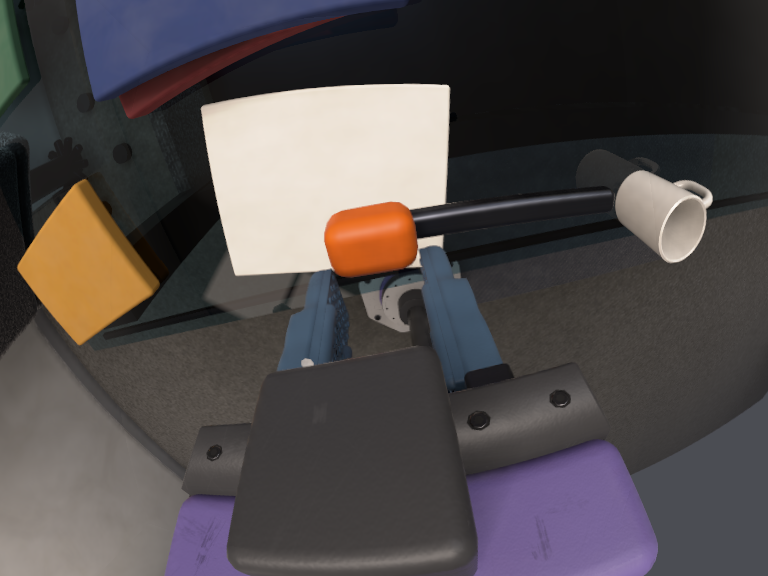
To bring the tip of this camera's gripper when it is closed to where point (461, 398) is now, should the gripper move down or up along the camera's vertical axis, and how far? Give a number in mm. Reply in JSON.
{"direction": "down", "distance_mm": 25}

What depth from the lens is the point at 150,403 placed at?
5.380 feet

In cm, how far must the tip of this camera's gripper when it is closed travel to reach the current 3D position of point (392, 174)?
17.3

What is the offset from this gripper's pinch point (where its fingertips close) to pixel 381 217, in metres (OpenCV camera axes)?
(0.000, -0.026, -0.024)

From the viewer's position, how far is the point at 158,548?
1514 mm

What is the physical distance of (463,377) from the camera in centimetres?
8.7

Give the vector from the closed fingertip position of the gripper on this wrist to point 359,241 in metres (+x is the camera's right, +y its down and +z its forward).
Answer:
(-0.009, -0.016, -0.024)

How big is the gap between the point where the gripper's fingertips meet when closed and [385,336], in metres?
1.255

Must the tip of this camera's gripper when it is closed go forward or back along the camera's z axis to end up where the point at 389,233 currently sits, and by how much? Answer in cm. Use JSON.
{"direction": "back", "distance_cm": 2.5}

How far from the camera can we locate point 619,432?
2.123 metres

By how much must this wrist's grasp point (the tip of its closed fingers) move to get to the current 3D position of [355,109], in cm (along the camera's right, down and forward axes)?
(-2.3, -14.8, 10.7)

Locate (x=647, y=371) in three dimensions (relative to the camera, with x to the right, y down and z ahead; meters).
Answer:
(1.656, 0.525, 1.711)

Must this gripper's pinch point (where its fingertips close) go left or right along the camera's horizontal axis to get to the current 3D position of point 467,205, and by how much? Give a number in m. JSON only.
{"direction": "right", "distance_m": 0.037}

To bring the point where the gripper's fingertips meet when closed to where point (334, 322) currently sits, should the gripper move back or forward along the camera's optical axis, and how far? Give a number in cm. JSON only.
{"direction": "back", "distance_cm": 3.4}

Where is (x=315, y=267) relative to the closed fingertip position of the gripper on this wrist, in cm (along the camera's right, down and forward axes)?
(-6.9, -1.9, 19.1)

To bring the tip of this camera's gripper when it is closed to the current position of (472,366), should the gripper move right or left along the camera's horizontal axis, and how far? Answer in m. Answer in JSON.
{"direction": "right", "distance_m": 0.024}

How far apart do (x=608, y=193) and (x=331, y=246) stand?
0.133 metres

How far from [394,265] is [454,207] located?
3.7 cm

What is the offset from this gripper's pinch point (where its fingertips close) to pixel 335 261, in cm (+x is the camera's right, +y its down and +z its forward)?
(-1.9, -0.9, -1.8)
